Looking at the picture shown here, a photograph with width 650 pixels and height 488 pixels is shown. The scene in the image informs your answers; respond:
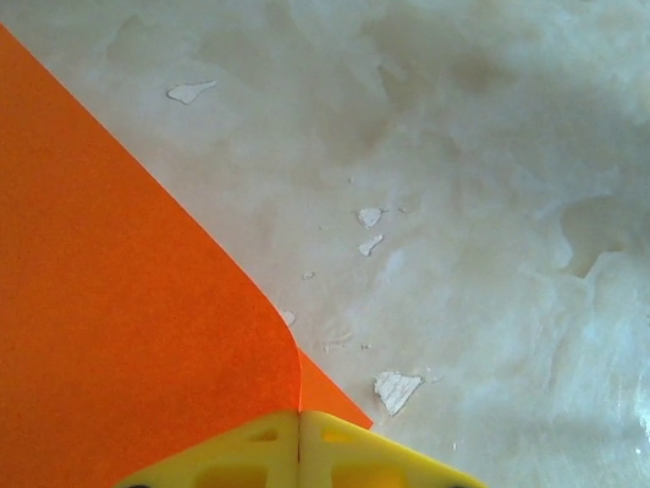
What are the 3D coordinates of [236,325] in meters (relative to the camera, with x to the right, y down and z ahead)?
(-0.025, 0.023, 0.134)

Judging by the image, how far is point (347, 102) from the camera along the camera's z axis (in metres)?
0.176

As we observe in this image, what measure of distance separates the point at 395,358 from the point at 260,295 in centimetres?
4.9

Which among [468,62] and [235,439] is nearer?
[235,439]

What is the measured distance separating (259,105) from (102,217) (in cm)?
6.6

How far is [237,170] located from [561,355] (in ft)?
0.443

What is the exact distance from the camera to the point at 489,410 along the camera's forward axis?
0.163 m

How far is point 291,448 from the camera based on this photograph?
7.4cm

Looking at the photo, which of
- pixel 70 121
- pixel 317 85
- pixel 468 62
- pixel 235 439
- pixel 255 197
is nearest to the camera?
pixel 235 439

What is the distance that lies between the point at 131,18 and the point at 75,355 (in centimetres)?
10.8

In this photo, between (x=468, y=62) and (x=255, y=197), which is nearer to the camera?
(x=255, y=197)

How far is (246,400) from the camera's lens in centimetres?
12.8

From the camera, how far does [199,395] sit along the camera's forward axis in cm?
12.2

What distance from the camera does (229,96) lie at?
159mm

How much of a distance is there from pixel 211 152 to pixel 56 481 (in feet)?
0.327

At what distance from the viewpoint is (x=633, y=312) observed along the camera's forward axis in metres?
0.200

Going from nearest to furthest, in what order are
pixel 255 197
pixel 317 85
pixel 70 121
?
pixel 70 121 → pixel 255 197 → pixel 317 85

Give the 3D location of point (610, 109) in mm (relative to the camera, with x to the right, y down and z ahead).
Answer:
(131, -62, 230)

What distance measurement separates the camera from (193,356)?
4.92 inches

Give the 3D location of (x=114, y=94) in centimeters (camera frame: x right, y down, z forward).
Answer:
(-6.5, -4.6, 14.5)

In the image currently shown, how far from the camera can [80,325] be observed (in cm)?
11.5

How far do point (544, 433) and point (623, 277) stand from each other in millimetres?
78

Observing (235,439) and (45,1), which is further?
(45,1)
